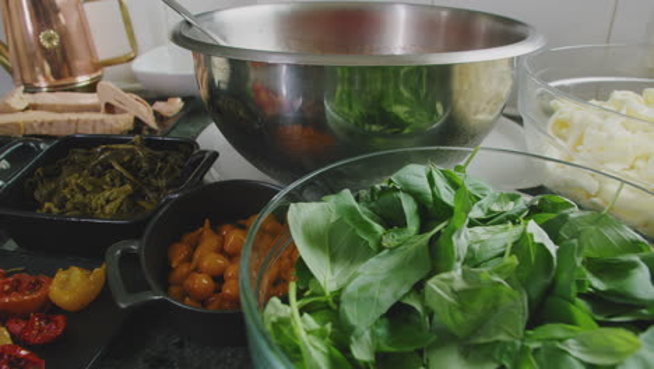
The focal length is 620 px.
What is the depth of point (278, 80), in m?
0.503
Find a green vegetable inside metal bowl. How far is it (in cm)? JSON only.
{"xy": [108, 179], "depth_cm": 62.1}
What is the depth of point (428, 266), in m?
0.357
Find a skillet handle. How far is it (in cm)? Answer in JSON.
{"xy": [118, 277], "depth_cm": 43.9}
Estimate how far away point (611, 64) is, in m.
0.693
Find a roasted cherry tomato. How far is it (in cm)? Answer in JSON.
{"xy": [37, 329], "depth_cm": 45.7}
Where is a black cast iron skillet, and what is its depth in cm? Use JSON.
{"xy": [169, 234], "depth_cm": 51.0}
